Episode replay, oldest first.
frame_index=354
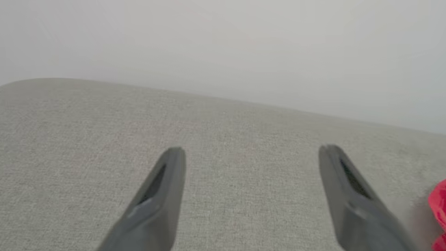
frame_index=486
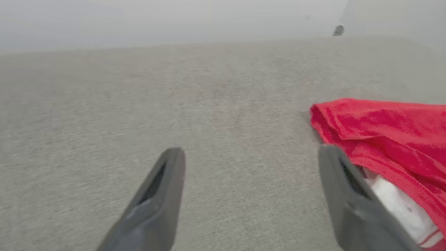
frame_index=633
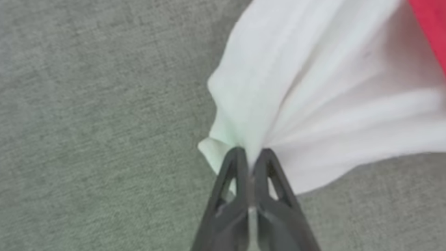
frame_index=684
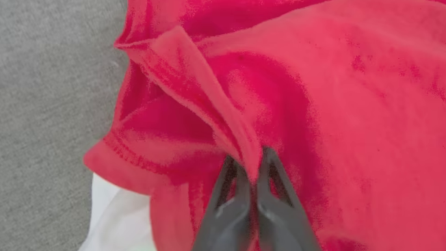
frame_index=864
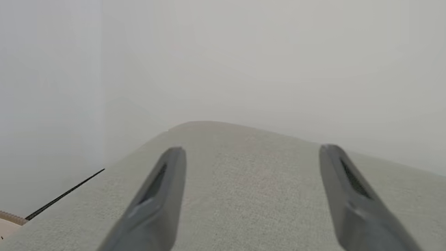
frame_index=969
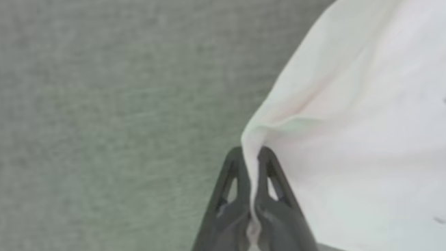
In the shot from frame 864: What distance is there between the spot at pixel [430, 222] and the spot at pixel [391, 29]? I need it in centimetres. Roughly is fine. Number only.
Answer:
37
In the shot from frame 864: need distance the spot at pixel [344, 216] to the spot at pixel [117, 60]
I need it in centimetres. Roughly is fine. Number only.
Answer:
83
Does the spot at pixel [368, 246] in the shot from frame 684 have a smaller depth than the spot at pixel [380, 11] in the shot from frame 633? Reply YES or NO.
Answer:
NO
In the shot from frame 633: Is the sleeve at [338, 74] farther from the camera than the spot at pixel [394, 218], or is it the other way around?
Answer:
spot at pixel [394, 218]
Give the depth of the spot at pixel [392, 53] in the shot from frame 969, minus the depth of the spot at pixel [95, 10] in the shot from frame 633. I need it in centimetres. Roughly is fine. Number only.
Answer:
-2
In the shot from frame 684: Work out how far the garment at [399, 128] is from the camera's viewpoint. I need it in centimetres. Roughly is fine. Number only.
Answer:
14
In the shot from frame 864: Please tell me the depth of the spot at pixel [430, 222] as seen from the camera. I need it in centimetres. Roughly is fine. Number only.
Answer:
36
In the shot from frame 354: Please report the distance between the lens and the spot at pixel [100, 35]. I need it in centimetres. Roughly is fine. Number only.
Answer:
61
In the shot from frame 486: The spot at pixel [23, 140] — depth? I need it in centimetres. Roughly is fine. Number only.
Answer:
29
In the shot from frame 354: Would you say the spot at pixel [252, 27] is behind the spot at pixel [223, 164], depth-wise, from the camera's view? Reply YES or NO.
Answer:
YES
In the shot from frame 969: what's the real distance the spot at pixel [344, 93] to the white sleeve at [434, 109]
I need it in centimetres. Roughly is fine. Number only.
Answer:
3
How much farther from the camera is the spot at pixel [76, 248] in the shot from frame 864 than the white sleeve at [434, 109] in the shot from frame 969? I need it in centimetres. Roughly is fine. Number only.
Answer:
23
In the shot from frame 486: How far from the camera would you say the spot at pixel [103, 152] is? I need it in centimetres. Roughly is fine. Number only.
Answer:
30
